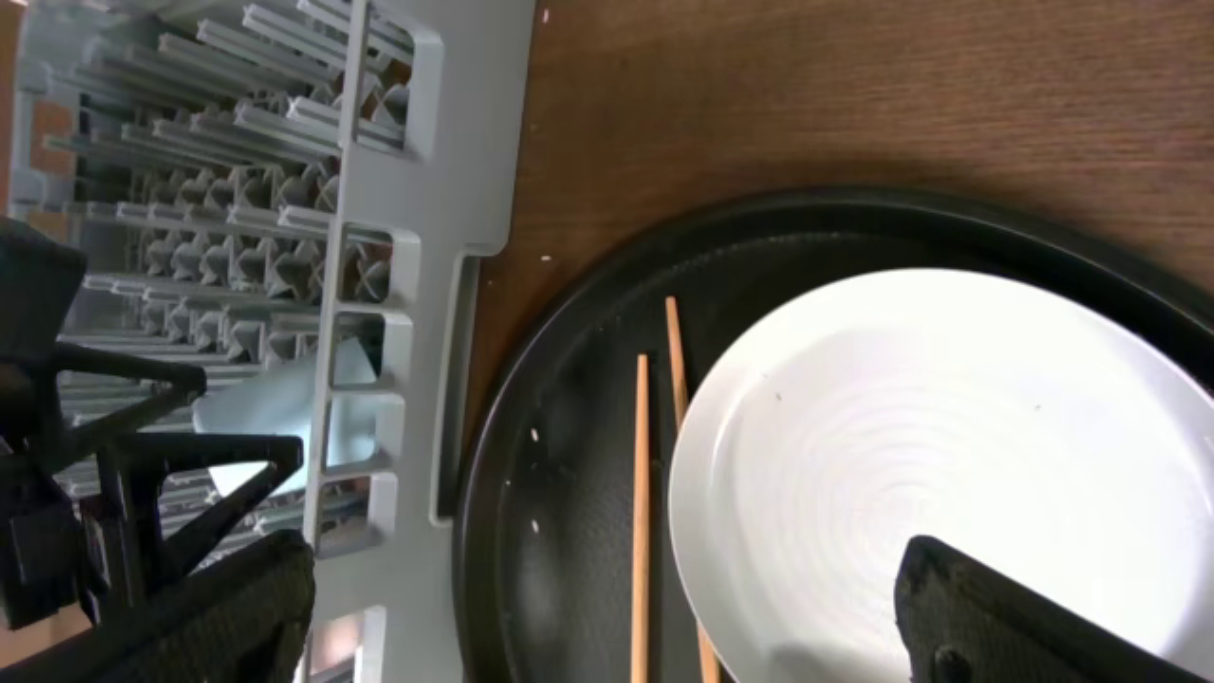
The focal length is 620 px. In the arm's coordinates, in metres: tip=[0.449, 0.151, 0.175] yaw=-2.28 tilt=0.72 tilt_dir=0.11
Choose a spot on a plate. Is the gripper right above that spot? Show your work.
Plate: pixel (934, 405)
Going straight down, the gripper lands at: (845, 444)
Gap right in the image ≈ 0.032 m
Gap up in the image ≈ 0.017 m
Image right, in the arm's axes = (cos(yaw), sin(yaw)) = (cos(-2.28), sin(-2.28)) = (-0.651, -0.759)
Image up, in the arm's axes = (-sin(yaw), cos(yaw)) = (0.759, -0.651)
Move = gap right × image right + gap up × image up = 0.032 × (-0.651, -0.759) + 0.017 × (0.759, -0.651) = (-0.008, -0.035) m
Goal = tip + move = (0.449, 0.151) + (-0.008, -0.035) = (0.441, 0.116) m
Length of the move = √((-0.008)² + (-0.035)²) = 0.036 m
Lined up (within 0.02 m)? 0.036 ≥ 0.02, so no
